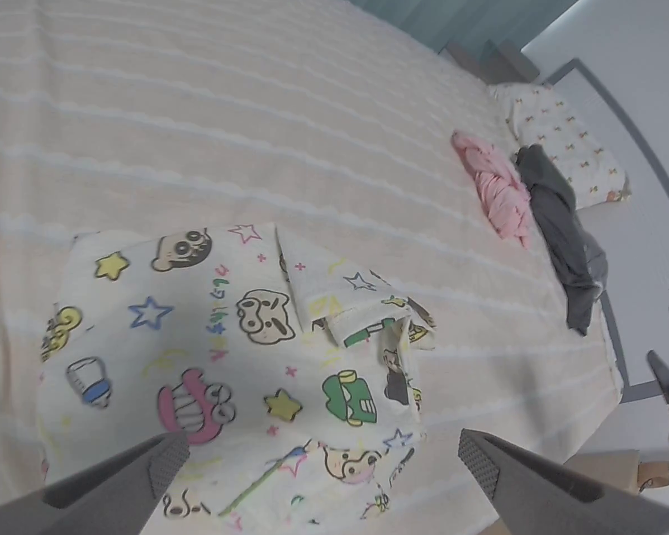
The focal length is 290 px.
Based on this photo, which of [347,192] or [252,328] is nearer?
[252,328]

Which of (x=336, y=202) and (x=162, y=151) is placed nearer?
(x=162, y=151)

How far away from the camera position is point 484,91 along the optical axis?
1065mm

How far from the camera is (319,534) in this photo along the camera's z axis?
180 millimetres

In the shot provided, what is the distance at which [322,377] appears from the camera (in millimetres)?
192

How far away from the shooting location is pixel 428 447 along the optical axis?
26.7 cm

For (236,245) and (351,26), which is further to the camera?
(351,26)

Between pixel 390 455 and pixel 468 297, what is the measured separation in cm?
26.4

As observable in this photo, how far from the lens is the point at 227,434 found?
0.15 m

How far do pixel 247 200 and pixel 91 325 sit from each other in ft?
0.60

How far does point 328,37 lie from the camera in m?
0.57

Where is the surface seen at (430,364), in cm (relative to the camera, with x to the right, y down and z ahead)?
(11.2, 11.1, 31.6)

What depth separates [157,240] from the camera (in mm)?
186

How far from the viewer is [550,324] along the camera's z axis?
53.5 centimetres

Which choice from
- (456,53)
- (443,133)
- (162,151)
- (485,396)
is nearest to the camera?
(162,151)

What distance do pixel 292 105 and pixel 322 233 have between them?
0.710 ft

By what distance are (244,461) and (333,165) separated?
0.34 m

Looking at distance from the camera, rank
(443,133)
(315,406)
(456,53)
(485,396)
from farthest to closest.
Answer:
(456,53) → (443,133) → (485,396) → (315,406)

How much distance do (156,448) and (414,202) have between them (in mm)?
432

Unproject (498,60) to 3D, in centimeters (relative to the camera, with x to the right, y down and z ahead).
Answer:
(91.5, -117.1, 130.8)

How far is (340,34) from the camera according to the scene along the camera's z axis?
614 mm

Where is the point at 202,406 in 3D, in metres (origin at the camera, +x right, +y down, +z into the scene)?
(-0.076, 0.080, 0.146)

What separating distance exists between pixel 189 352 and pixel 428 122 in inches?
25.89
